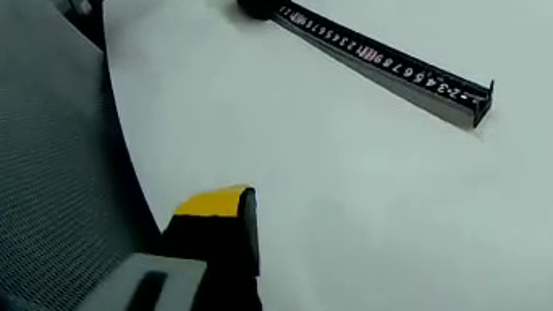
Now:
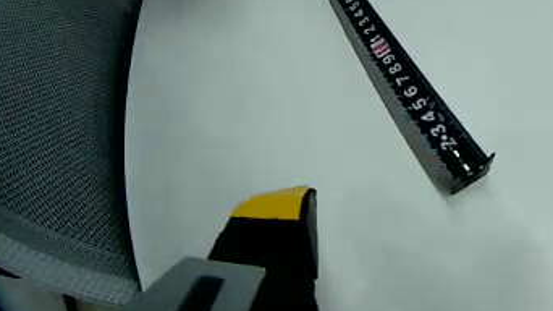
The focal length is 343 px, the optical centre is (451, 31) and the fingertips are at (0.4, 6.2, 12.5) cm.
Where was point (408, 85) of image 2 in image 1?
[403, 69]
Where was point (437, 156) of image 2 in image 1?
[454, 104]
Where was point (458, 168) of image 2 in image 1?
[471, 104]
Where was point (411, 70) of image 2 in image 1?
[400, 58]
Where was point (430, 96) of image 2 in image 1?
[425, 69]
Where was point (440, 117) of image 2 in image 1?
[440, 79]
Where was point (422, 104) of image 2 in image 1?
[421, 77]
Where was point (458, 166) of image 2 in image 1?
[470, 102]
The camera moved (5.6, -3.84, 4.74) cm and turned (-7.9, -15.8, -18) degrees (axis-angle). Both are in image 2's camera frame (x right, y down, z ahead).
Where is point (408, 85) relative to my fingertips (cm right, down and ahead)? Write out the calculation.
Match in image 1: (403, 69)
Lens distortion: small
Corrected for the turn = (403, 69) rotated by (7.9, 15.8, 18) degrees = (495, 20)
Shift in x = 495 - 408 = 87 px
Pixels from centre = 495 - 451 = 44 px
Depth = (focal length * move right - pixels from centre * move ahead) / shift = (343 * 5.6 - 44 * 4.74) / 87 = (1920.8 - 208.56) / 87 = 1712.24 / 87 = 19.7 cm
Right of the camera = (x - centre x) * depth / focal length = (408 - 451) * 19.7 / 343 = -2.5 cm
Down from the camera = (y - centre y) * depth / focal length = (85 - 31) * 19.7 / 343 = 3.1 cm
Offset = (right, down, depth) - fingertips = (-2.5, 3.1, 19.7) - (0.4, 6.2, 12.5) = (-2.9, -3.1, 7.2) cm
Between the fingers? no
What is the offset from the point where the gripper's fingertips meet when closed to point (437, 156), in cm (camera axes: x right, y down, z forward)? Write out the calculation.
Match in image 1: (454, 104)
Lens distortion: small
Corrected for the turn = (454, 104) rotated by (7.9, 15.8, 18) degrees = (533, 70)
Shift in x = 533 - 437 = 96 px
Pixels from centre = 533 - 451 = 82 px
Depth = (focal length * move right - pixels from centre * move ahead) / shift = (343 * 5.6 - 82 * 4.74) / 96 = (1920.8 - 388.68) / 96 = 1532.12 / 96 = 16.0 cm
Right of the camera ≈ -0.7 cm
Down from the camera ≈ 6.1 cm
Offset = (right, down, depth) - fingertips = (-0.7, 6.1, 16.0) - (0.4, 6.2, 12.5) = (-1.1, -0.1, 3.5) cm
Between the fingers? no
